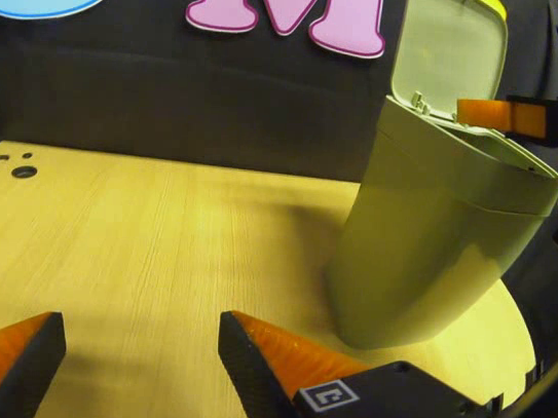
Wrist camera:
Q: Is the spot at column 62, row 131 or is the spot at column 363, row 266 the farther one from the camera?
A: The spot at column 62, row 131.
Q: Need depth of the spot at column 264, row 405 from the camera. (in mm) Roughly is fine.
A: 100 mm.
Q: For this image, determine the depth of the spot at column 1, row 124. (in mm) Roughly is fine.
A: 470 mm.
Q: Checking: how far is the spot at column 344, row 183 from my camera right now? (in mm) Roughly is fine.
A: 801 mm.
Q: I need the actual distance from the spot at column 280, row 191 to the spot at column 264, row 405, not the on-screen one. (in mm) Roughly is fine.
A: 600 mm.
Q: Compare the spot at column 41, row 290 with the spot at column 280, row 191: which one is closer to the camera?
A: The spot at column 41, row 290.
